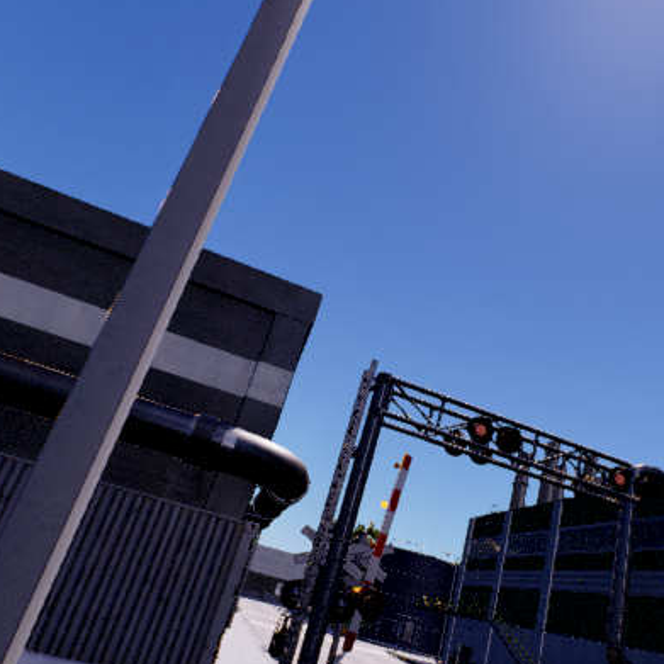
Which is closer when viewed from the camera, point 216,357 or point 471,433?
point 471,433

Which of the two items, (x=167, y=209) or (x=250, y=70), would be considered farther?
(x=250, y=70)

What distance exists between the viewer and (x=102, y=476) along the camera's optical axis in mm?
12752

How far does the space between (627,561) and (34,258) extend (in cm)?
3238

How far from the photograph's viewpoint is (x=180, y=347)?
47.1ft

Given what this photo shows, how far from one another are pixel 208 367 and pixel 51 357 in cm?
345

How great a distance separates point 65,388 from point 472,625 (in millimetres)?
46311

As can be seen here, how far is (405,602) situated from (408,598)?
628mm

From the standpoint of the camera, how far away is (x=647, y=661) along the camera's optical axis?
25.7 meters

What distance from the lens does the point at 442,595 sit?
68.2 meters

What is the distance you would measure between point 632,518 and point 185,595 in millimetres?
31219

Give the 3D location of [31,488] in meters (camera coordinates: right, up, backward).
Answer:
(-1.06, -0.57, -2.02)

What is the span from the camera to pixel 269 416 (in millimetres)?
13826

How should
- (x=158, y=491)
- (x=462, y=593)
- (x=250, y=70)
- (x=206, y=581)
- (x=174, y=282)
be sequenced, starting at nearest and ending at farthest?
1. (x=174, y=282)
2. (x=250, y=70)
3. (x=206, y=581)
4. (x=158, y=491)
5. (x=462, y=593)

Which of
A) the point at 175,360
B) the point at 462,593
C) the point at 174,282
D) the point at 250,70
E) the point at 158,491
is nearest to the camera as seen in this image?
the point at 174,282

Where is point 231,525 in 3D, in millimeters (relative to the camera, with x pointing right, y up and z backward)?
(-1544, -3057, -8358)

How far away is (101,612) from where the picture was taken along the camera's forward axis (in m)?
7.61

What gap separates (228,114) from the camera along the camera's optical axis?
285 cm

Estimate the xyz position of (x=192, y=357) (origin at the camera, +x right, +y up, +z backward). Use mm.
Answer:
(-3434, -763, -14308)

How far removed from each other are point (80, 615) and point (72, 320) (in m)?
8.21

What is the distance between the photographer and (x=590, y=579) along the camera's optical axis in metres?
32.9

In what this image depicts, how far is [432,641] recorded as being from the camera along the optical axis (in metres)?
65.5

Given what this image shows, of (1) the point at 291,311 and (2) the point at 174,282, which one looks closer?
(2) the point at 174,282
